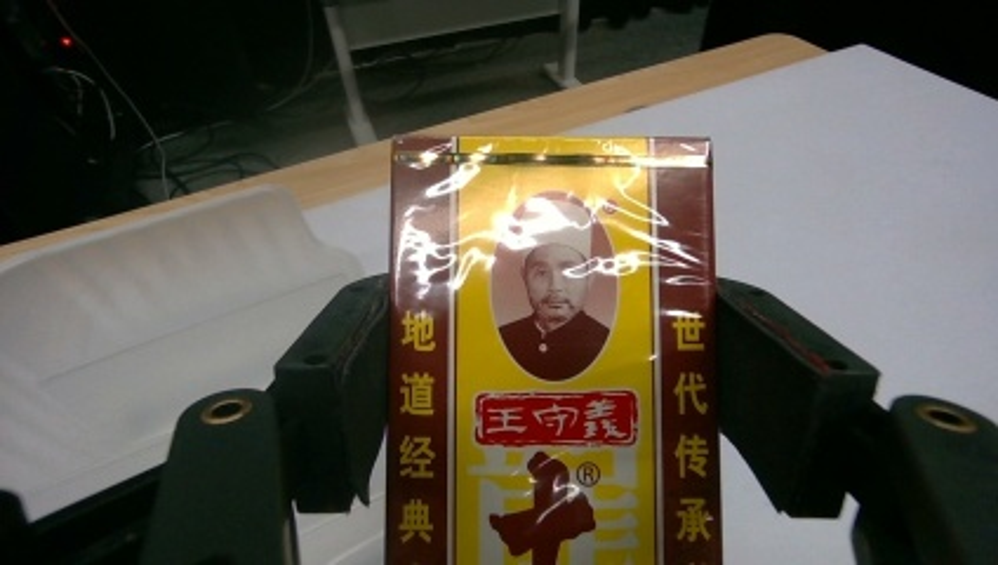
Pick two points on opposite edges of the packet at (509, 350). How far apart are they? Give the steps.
True size ≈ 5.5 cm
Endpoints: (391, 350), (712, 350)
Size in pixels = 712 − 391 = 321 px
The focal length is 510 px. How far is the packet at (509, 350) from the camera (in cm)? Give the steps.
Distance = focal length × true size / size in pixels = 510 × 5.5 / 321 = 8.7 cm
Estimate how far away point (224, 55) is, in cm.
123.0
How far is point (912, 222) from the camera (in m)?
0.331
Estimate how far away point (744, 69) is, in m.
0.503
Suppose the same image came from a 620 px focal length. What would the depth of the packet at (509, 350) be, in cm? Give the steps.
Distance = focal length × true size / size in pixels = 620 × 5.5 / 321 = 10.6 cm
